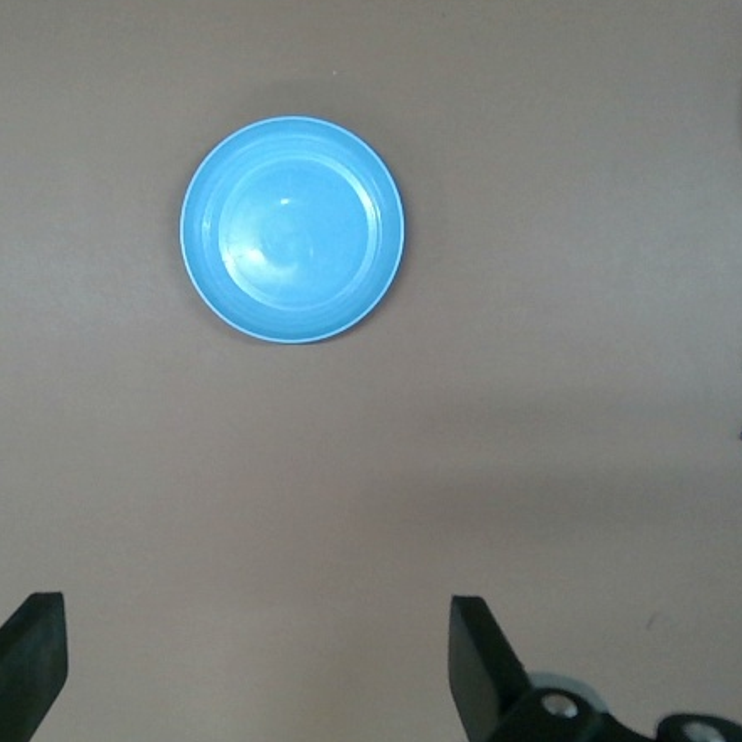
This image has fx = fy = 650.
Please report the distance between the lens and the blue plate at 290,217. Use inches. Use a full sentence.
The distance from the camera to the blue plate at 290,217 is 23.6 inches.
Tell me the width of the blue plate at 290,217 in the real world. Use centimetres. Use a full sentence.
The blue plate at 290,217 measures 19.8 centimetres across.
